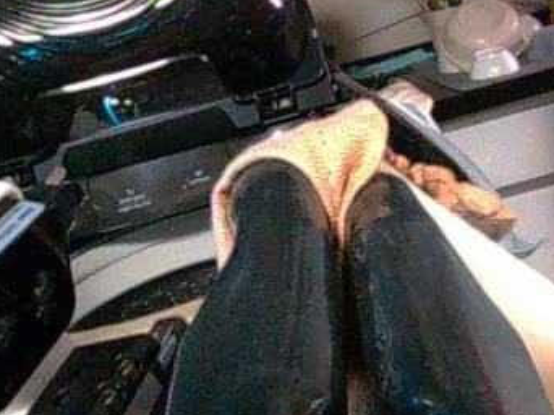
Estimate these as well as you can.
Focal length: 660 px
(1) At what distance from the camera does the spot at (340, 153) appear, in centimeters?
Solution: 9.7 cm.
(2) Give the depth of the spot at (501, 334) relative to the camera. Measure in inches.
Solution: 2.7 in.
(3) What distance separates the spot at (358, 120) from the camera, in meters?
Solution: 0.104 m.
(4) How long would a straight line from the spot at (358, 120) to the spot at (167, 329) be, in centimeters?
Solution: 11.0 cm.
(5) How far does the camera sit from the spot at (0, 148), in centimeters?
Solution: 81.2 cm.
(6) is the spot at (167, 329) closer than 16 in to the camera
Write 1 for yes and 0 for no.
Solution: 1
